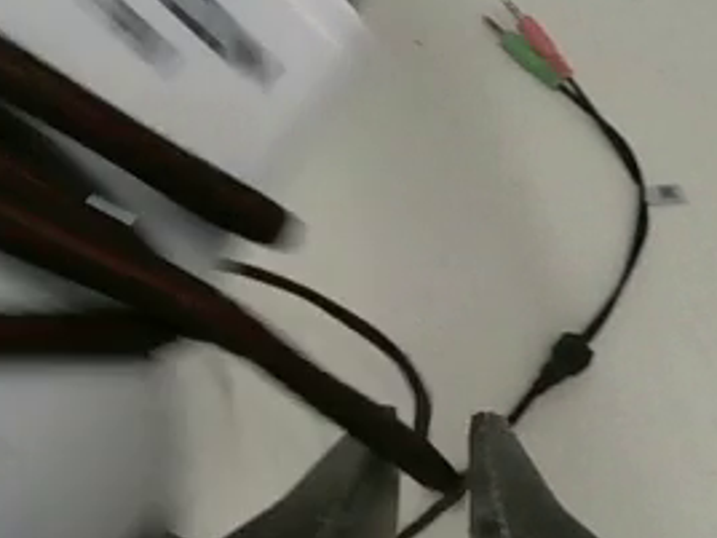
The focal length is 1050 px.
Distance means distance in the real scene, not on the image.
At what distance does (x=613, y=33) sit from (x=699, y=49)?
0.044m

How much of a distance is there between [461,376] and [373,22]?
0.174 metres

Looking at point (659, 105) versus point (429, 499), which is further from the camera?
point (659, 105)

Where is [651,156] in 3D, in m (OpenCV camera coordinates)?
(0.133, -0.051, 0.469)

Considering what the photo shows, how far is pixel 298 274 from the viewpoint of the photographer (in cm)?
42.6

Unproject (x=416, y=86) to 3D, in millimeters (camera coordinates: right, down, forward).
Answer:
(26, -81, 473)

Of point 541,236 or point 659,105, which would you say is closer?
point 541,236

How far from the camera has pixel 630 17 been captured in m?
0.505

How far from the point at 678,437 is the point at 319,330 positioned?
0.492 feet

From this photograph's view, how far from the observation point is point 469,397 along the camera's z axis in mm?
409

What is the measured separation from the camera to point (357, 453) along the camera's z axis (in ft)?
0.426

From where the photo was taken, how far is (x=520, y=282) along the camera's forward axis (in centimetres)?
43.4

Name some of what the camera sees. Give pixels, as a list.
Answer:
- thin black cable (343, 389)

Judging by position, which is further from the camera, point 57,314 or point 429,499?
point 429,499

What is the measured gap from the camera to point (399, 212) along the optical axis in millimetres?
443

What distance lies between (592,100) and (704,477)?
0.181 meters

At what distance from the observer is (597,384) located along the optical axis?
0.417 meters

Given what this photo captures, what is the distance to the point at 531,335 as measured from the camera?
42.4 centimetres
